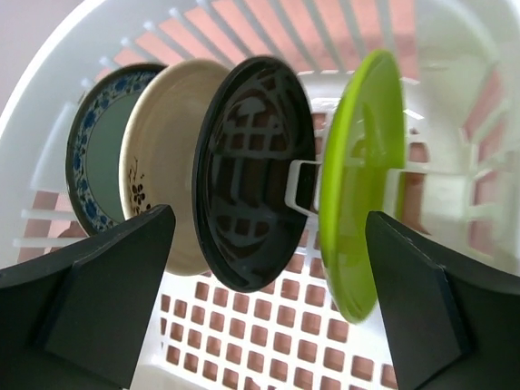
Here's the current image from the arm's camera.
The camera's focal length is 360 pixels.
Projected onto the approach axis, the distance from the fingertips to the black plate at 257,127 comes to 82mm.
The fingertips would come level with the lime green plate at 353,136 after a forward move of 35mm.
In the pointing direction, the distance still to close between the jaws and the dish rack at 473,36 is 65mm.
